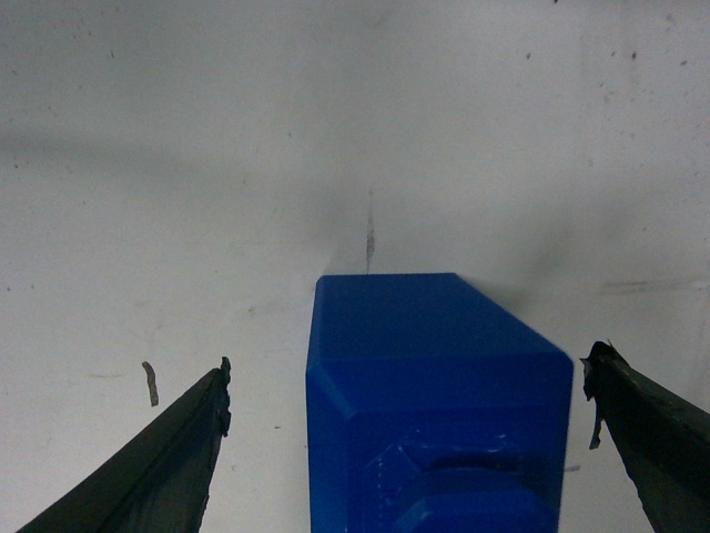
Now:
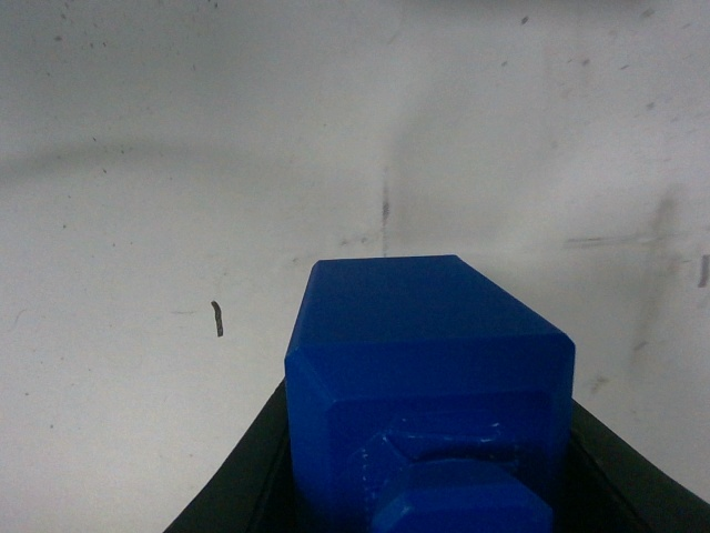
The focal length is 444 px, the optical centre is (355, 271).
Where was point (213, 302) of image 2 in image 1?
[144, 363]
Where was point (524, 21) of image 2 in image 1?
[555, 1]
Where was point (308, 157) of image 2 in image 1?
[269, 175]
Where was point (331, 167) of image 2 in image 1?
[298, 188]
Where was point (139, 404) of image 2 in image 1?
[48, 493]
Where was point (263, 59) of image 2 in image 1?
[207, 44]
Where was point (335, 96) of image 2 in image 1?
[304, 94]
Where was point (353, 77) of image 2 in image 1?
[328, 70]
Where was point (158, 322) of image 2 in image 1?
[71, 388]
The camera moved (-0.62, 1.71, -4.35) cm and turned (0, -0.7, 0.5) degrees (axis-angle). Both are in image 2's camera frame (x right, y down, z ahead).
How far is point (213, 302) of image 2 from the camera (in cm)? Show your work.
Same point in image 1: (144, 363)
Lens distortion: small
Corrected for the turn = (144, 363) rotated by (0, 0.7, -0.5) degrees = (151, 364)
Disparity in x = 151 - 213 = -62 px
Pixels from centre = 151 - 355 = -204 px
Depth = (focal length * move right - pixels from centre * move ahead) / disparity = (444 * (-0.62) - (-204) * (-4.35)) / (-62) = (-275.28 - 887.4) / (-62) = -1162.68 / (-62) = 18.8 cm
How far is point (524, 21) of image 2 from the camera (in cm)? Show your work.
Same point in image 1: (555, 1)
Lens distortion: small
Corrected for the turn = (555, 1) rotated by (0, 0.7, -0.5) degrees = (559, -2)
Disparity in x = 559 - 524 = 35 px
Pixels from centre = 559 - 355 = 204 px
Depth = (focal length * move right - pixels from centre * move ahead) / disparity = (444 * (-0.62) - 204 * (-4.35)) / 35 = (-275.28 - (-887.4)) / 35 = 612.12 / 35 = 17.5 cm
